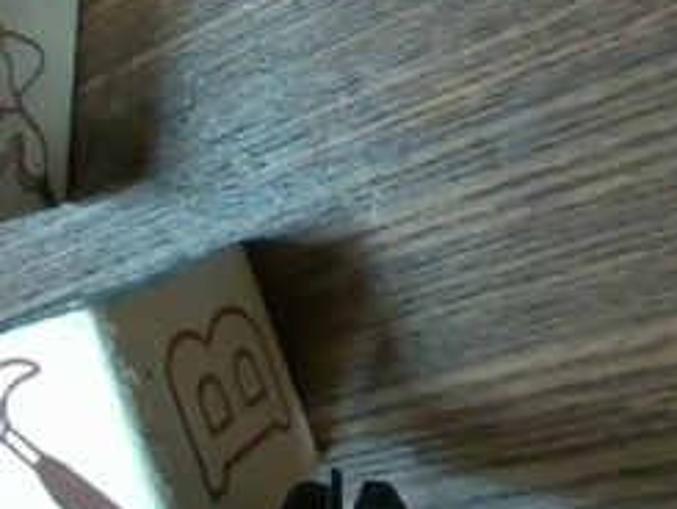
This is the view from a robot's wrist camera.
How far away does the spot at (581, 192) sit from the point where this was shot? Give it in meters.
0.094 m
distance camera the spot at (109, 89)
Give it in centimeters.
11.4 cm
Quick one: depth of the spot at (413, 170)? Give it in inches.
4.0 in
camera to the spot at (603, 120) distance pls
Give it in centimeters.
9.1 cm
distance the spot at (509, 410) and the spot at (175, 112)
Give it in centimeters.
5.4 cm
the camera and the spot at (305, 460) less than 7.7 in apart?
Yes
